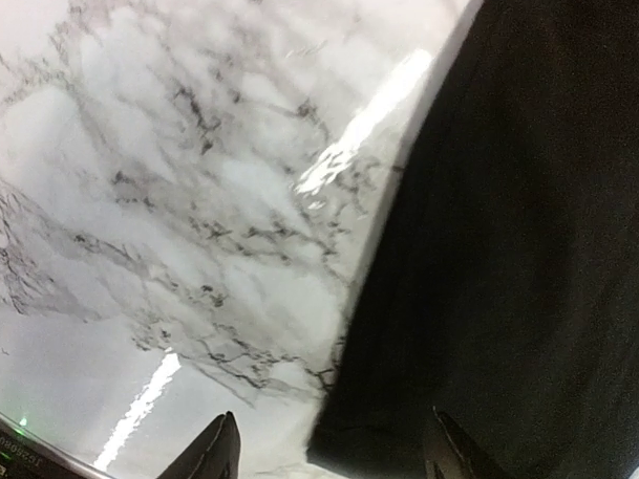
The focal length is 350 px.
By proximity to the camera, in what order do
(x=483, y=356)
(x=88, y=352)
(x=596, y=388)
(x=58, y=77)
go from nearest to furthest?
(x=58, y=77)
(x=88, y=352)
(x=483, y=356)
(x=596, y=388)

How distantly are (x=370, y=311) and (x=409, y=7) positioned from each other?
9.8cm

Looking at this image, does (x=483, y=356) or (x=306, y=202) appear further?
(x=483, y=356)

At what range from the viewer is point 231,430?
0.288 ft

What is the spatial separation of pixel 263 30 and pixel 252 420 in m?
0.128

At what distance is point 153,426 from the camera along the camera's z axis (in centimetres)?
10.9

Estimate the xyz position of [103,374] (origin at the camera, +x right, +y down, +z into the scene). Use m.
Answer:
(-0.074, 0.045, 0.099)

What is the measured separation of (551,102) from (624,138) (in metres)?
0.051

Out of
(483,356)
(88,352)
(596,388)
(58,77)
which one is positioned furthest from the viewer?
(596,388)

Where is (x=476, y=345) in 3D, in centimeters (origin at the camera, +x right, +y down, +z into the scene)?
(6.2, 4.2, 12.6)

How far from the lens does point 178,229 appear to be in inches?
3.70

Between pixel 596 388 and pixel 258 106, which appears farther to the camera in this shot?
pixel 596 388

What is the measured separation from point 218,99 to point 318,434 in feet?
0.403

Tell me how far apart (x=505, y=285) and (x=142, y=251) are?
12.5 cm

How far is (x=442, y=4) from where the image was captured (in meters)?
0.092

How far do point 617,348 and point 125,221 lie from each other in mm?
255

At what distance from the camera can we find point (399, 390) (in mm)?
126

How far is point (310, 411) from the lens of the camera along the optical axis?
121mm

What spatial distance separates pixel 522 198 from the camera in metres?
0.112

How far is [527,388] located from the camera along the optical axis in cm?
13.8

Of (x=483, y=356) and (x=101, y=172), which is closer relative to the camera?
(x=101, y=172)

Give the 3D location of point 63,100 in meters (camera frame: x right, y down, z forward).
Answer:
(-0.072, -0.039, 0.076)

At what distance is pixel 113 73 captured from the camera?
0.078 meters
